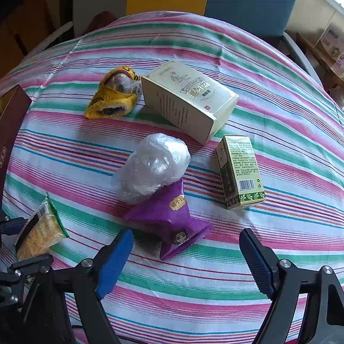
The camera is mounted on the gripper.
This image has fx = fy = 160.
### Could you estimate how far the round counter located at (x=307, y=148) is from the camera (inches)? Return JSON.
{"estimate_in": 7.4}

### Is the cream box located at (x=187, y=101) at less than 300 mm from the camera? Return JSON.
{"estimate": true}

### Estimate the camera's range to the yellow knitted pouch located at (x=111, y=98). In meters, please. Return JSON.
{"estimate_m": 0.163}

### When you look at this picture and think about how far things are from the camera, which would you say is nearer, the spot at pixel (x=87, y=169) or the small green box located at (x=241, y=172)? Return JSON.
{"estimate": "small green box located at (x=241, y=172)"}

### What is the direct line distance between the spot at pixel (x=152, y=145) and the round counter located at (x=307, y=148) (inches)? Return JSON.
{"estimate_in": 9.4}

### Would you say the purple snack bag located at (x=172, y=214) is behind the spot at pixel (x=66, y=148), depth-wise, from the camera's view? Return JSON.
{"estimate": false}

